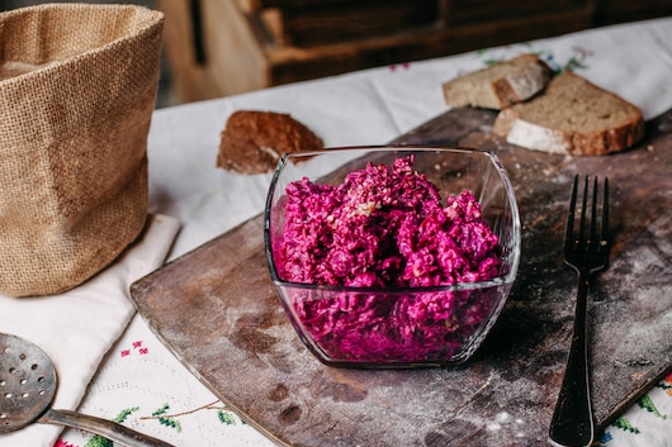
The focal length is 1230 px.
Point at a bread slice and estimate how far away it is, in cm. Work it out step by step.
Location: (572, 119)
Edge pixels: (496, 119), (643, 120)
Span in the image = sqrt((643 - 496)^2 + (120 - 119)^2) = 147 px
True span: about 9.9 cm
Distance = focal length * true span / span in the image = 1230 * 9.9 / 147 = 82.8 cm
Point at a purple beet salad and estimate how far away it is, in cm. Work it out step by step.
Location: (387, 256)
Edge pixels: (285, 223), (493, 304)
Span in the image = sqrt((493 - 285)^2 + (304 - 223)^2) = 223 px
True span: about 11.6 cm
Distance = focal length * true span / span in the image = 1230 * 11.6 / 223 = 64.0 cm
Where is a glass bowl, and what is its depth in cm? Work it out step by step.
Location: (398, 308)
Edge pixels: (289, 318), (517, 212)
Span in the image = sqrt((517 - 289)^2 + (318 - 212)^2) = 251 px
True span: about 13.1 cm
Distance = focal length * true span / span in the image = 1230 * 13.1 / 251 = 64.2 cm
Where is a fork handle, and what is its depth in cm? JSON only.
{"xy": [576, 385], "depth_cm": 65.2}
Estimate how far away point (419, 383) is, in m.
0.66
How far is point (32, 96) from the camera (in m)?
0.64
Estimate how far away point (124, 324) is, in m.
0.70
